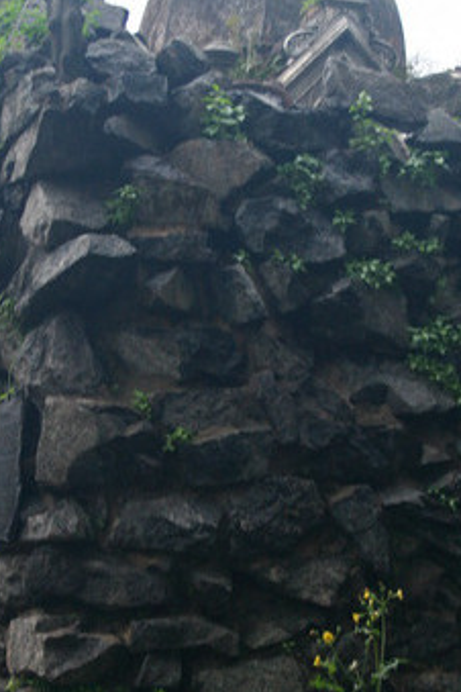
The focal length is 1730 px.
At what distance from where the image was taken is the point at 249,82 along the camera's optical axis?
361 inches

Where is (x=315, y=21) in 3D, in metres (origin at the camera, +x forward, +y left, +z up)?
(10.69, -0.52, 1.98)

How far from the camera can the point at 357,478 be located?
329 inches

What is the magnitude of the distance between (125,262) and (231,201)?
28.3 inches

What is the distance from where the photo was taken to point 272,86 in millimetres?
9257

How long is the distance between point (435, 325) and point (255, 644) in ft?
6.15

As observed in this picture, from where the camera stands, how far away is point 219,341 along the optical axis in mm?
8268

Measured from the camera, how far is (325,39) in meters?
10.1

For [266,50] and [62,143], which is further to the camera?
[266,50]

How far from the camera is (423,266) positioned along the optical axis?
343 inches

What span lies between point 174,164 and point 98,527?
1.85m

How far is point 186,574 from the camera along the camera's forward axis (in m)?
7.99

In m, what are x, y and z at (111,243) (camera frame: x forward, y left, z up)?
(8.11, 0.55, 0.47)

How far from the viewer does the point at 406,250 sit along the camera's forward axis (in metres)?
8.74

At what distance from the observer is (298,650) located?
8.04 meters

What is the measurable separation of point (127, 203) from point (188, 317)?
615 mm

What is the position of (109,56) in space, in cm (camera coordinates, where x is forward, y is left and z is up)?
(884, 61, 146)

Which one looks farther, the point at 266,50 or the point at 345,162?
the point at 266,50

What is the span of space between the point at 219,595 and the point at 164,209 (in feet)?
6.12

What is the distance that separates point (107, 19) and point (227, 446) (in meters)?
3.60
